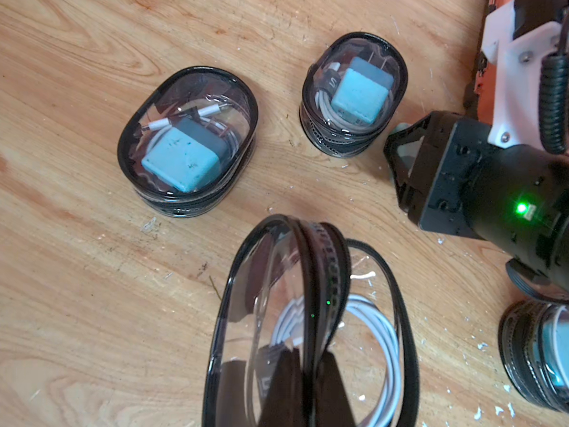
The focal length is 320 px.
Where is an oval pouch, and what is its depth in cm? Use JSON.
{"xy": [185, 145], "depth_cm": 22.1}
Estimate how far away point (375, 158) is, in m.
0.291
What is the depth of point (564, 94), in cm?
14.4
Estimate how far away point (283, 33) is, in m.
0.315
